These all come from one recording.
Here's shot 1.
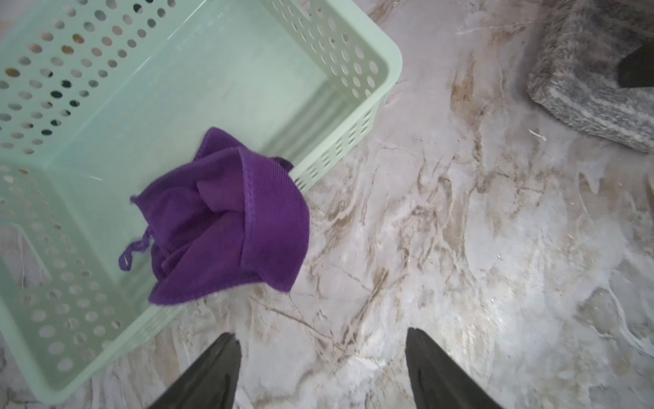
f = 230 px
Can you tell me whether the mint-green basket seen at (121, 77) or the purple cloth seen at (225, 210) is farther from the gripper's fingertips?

the mint-green basket

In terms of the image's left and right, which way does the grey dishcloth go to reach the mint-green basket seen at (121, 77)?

left

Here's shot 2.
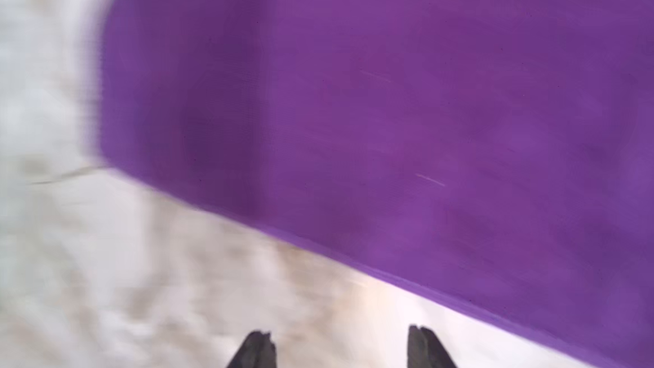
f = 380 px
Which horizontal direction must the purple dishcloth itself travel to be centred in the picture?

left

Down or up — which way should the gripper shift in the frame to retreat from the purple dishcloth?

down

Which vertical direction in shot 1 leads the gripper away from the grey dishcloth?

down

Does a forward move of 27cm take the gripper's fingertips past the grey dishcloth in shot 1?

yep

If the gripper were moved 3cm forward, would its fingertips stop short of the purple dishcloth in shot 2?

yep

